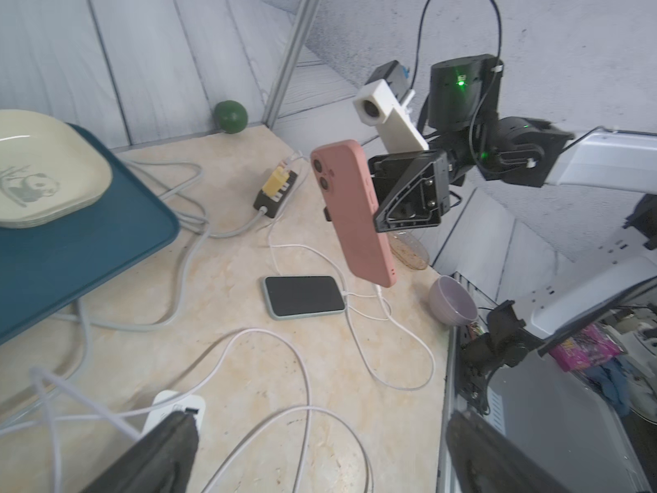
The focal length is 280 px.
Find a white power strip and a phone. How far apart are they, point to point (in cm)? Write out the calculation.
White power strip: at (191, 403), depth ≈ 27.3 cm
Phone: at (338, 161), depth ≈ 24.7 cm
Gap in the image plane ≈ 25.9 cm
Depth gap = 27.3 − 24.7 = 2.6 cm
Distance = √(gap in the image plane² + depth gap²) = √(25.9² + 2.6²) = 26.0 cm
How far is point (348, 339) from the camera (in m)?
0.460
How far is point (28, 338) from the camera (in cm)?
26.4
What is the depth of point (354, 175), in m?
0.241
